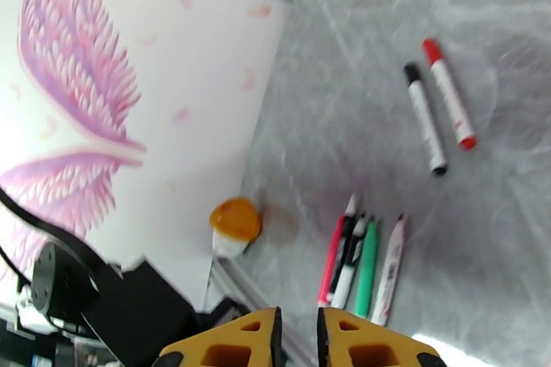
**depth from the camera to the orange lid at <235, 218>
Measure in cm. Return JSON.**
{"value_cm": 58.9}

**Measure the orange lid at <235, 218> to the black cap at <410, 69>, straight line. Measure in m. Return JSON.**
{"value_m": 0.403}

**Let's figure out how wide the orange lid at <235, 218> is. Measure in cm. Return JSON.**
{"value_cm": 9.4}

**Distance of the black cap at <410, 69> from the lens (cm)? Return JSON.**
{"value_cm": 35.7}

